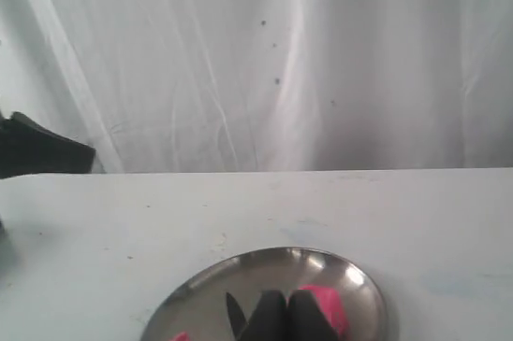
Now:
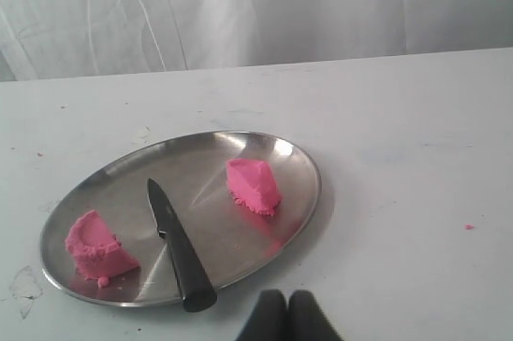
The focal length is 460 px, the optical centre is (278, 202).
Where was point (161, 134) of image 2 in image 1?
[236, 241]
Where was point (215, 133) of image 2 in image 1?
[287, 249]
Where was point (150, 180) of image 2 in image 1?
[228, 294]
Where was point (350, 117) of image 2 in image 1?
[413, 237]
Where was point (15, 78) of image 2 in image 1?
[103, 167]
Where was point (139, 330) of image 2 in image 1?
out of view
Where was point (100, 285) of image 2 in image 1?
out of view
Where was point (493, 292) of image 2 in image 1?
out of view
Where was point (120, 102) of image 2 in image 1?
[198, 201]
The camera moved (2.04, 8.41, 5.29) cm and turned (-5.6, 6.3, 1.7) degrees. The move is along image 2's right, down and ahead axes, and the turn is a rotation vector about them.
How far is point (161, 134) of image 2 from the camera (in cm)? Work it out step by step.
Match in image 1: (236, 241)
Lens distortion: small
With the camera's turn undone = (236, 241) rotated by (5.6, -6.3, -1.7) degrees = (185, 198)
Shift in y = 198 - 134 = 64 px
Pixels from centre = 198 - 202 = -4 px
Depth = (focal length * move down - pixels from centre * move ahead) / shift = (460 * 8.41 - (-4) * 5.29) / 64 = (3868.6 - (-21.16)) / 64 = 3889.76 / 64 = 60.8 cm
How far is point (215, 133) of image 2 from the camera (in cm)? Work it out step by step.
Match in image 1: (287, 249)
Lens distortion: small
With the camera's turn undone = (287, 249) rotated by (5.6, -6.3, -1.7) degrees = (237, 204)
Shift in y = 204 - 133 = 71 px
Pixels from centre = 204 - 202 = 2 px
Depth = (focal length * move down - pixels from centre * move ahead) / shift = (460 * 8.41 - 2 * 5.29) / 71 = (3868.6 - 10.58) / 71 = 3858.02 / 71 = 54.3 cm
